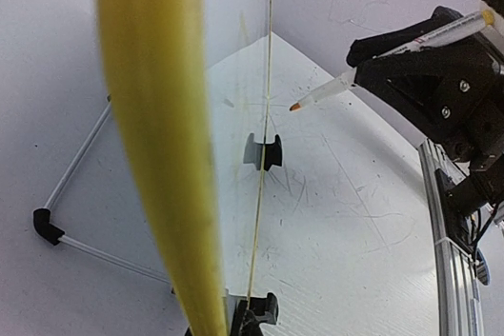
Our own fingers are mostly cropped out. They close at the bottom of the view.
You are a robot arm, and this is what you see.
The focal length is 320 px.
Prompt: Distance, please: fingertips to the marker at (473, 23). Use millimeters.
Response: 188 mm

